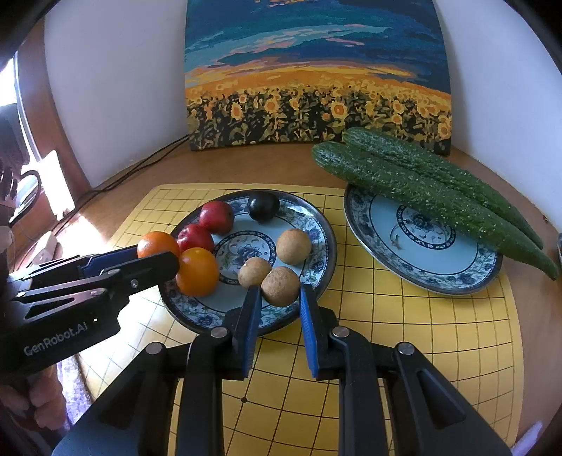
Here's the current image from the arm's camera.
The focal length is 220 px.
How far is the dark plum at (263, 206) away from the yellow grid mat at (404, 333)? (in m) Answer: About 0.151 meters.
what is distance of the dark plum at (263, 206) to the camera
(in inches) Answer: About 7.3 inches.
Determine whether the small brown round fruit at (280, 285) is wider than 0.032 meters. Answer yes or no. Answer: No.
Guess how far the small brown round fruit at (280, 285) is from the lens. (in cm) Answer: About 11.3 centimeters.
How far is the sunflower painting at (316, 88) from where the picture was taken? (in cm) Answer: About 28.5 centimeters.
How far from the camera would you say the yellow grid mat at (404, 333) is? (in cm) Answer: About 11.8 centimeters.
